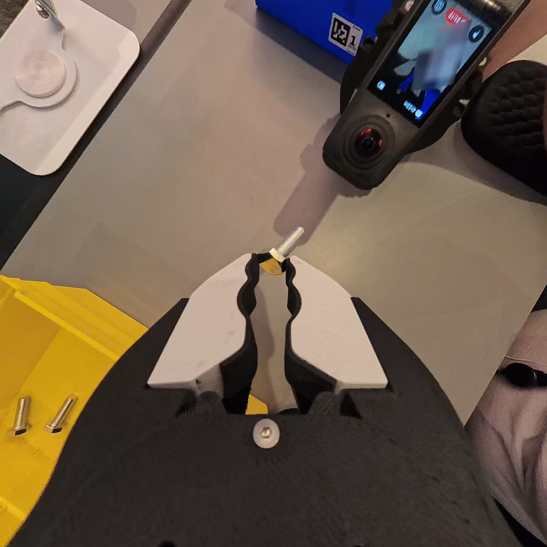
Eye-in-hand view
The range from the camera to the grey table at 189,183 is 29.2 cm.
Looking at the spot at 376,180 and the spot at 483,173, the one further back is the spot at 483,173.
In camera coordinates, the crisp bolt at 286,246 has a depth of 14.0 cm.
